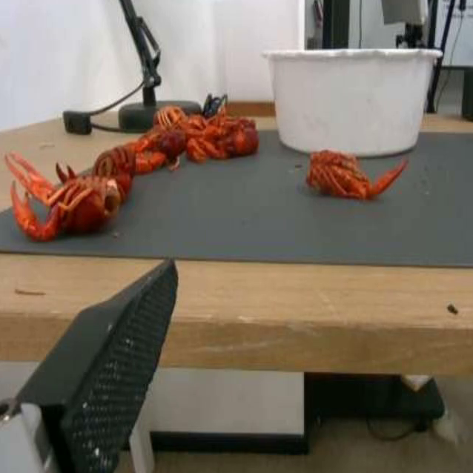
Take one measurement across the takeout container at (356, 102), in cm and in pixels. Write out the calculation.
Physical size ≈ 17.9 cm
Edges: (275, 103), (424, 102)
Apparent size = √((424 − 275)² + (103 − 102)²) = 149 px
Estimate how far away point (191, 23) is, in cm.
74.2
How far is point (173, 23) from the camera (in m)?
0.744
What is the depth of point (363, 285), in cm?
19.2
